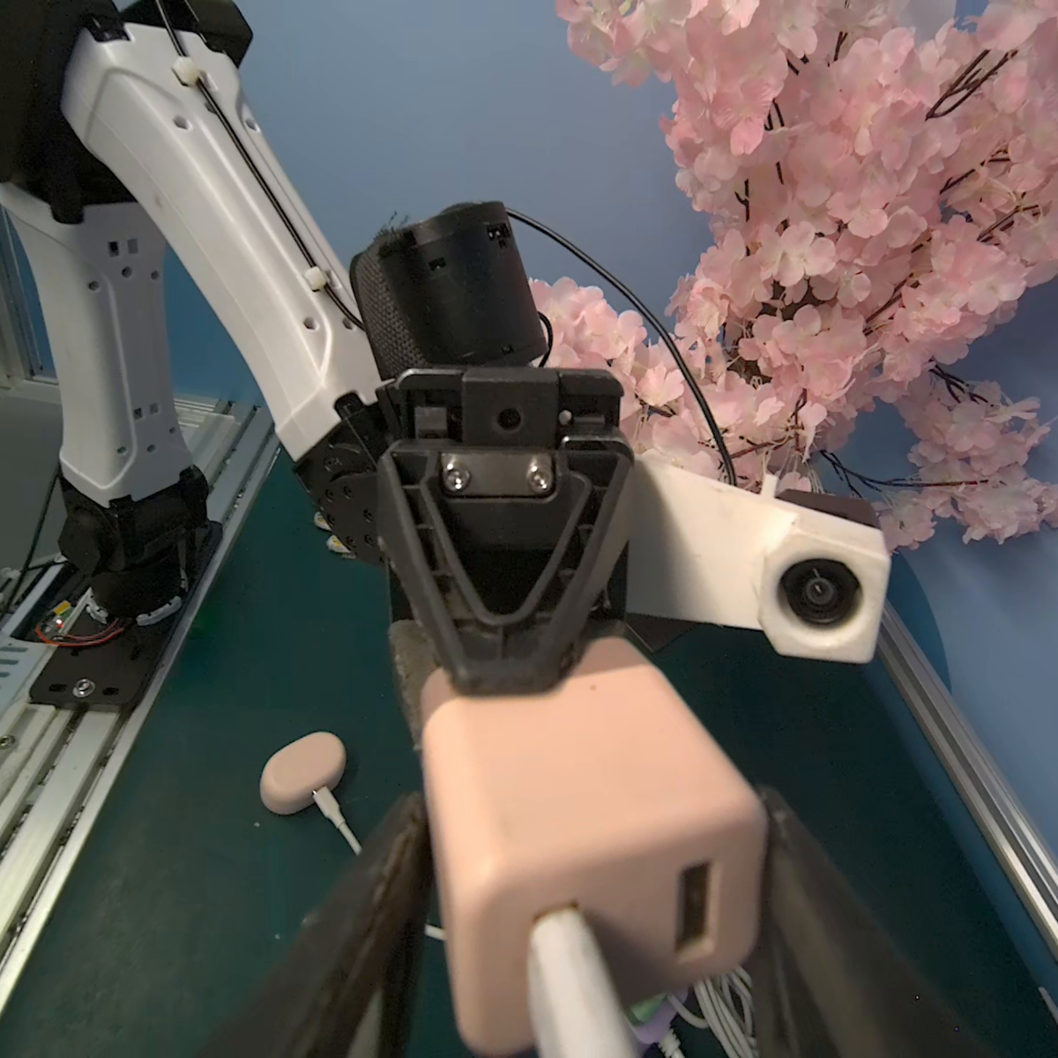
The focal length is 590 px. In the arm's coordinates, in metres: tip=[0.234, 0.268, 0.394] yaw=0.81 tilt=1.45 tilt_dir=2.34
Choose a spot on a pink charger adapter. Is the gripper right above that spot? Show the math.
Pink charger adapter: at (579, 805)
Where the gripper would land: (578, 833)
Gap right in the image ≈ -0.006 m
Gap up in the image ≈ -0.006 m, after correcting for the viewing angle (in raw pixels, the point is above the landing spot)
Image right, in the arm's axes = (cos(yaw), sin(yaw)) = (cos(0.81), sin(0.81)) = (0.689, 0.724)
Image up, in the arm's axes = (-sin(yaw), cos(yaw)) = (-0.724, 0.689)
Move = gap right × image right + gap up × image up = -0.006 × (0.689, 0.724) + (-0.006) × (-0.724, 0.689) = (0.000, -0.008) m
Target = tip + move = (0.234, 0.268) + (0.000, -0.008) = (0.234, 0.260) m
Length of the move = √(0.000² + (-0.008)²) = 0.008 m
Lined up (within 0.02 m)? 0.008 < 0.02, so yes
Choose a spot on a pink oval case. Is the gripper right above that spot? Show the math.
Pink oval case: at (303, 774)
Where the gripper would land: (578, 833)
Gap right in the image ≈ -0.109 m
Gap up in the image ≈ 0.211 m
Image right, in the arm's axes = (cos(yaw), sin(yaw)) = (cos(0.81), sin(0.81)) = (0.689, 0.724)
Image up, in the arm's axes = (-sin(yaw), cos(yaw)) = (-0.724, 0.689)
Move = gap right × image right + gap up × image up = -0.109 × (0.689, 0.724) + 0.211 × (-0.724, 0.689) = (-0.228, 0.066) m
Target = tip + move = (0.234, 0.268) + (-0.228, 0.066) = (0.006, 0.334) m
Length of the move = √((-0.228)² + 0.066²) = 0.237 m
Lined up (within 0.02 m)? 0.237 ≥ 0.02, so no
